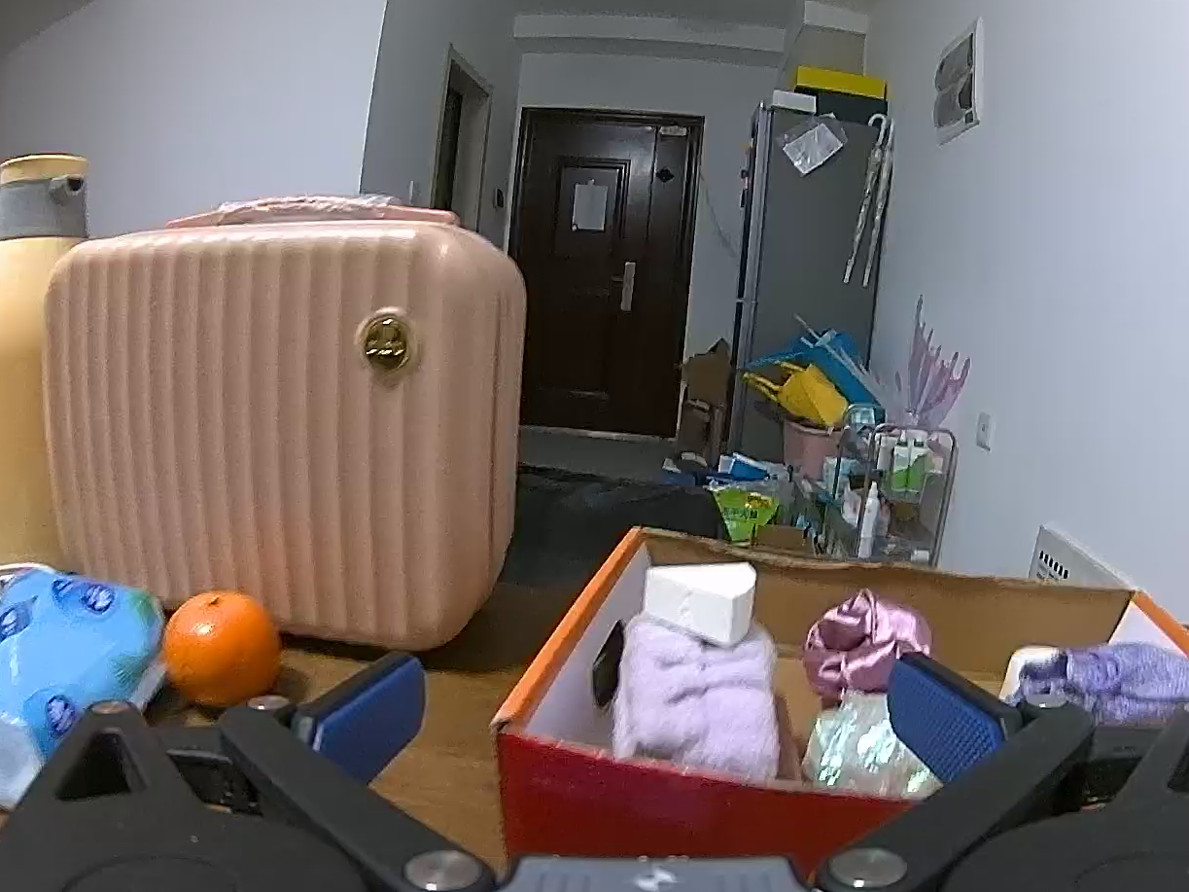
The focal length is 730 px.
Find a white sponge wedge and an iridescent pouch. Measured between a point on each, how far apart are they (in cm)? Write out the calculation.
White sponge wedge: pixel (698, 601), depth ~ 26.9 cm
Iridescent pouch: pixel (856, 751), depth ~ 26.1 cm
Gap across the image ~ 8.6 cm
Depth gap = 26.9 - 26.1 = 0.8 cm
Total distance = sqrt(gap across the image**2 + depth gap**2) = sqrt(8.6**2 + 0.8**2) = 8.6 cm
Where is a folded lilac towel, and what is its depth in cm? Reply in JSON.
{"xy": [696, 695], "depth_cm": 24.4}
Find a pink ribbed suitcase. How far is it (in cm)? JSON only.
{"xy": [283, 435], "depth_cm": 33.4}
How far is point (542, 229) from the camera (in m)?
4.359
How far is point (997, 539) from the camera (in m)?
1.565
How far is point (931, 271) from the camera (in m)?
2.141
